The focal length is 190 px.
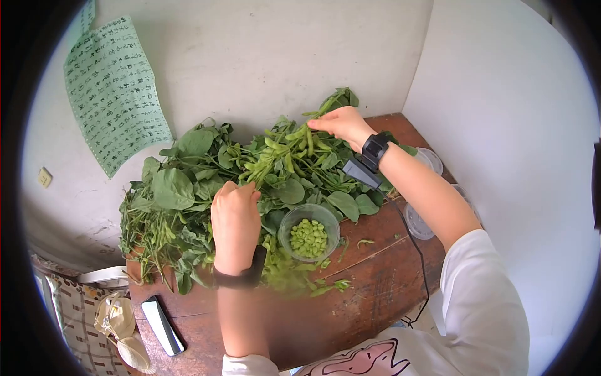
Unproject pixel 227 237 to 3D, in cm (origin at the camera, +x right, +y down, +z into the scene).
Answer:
(-11.4, 6.7, 23.0)

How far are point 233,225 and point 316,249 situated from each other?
21.7 centimetres

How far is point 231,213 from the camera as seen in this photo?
0.23m

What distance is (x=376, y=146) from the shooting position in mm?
288

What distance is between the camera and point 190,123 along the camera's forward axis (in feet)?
1.31

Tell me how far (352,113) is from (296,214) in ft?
0.81

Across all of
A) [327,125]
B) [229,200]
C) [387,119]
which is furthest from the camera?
[387,119]

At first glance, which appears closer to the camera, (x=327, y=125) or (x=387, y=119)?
(x=327, y=125)

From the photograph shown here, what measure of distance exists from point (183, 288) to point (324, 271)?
0.34 meters

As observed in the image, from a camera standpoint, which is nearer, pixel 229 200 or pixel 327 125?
pixel 229 200

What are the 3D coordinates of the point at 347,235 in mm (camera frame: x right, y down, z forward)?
(78, 111, 428)

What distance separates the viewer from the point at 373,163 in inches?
12.31

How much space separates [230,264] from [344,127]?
28.1 cm

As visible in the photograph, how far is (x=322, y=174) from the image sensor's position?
0.43 meters

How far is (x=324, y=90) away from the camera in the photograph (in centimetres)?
49.9

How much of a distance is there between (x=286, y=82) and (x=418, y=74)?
1.676ft

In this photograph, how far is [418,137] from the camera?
24.99 inches

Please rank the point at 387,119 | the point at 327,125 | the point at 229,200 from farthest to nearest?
the point at 387,119, the point at 327,125, the point at 229,200

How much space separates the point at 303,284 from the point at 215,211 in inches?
9.22

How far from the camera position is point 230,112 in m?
0.43

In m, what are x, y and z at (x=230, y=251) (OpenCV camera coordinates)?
(-0.110, 0.085, 0.227)

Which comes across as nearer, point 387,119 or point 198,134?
point 198,134

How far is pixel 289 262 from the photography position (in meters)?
0.36
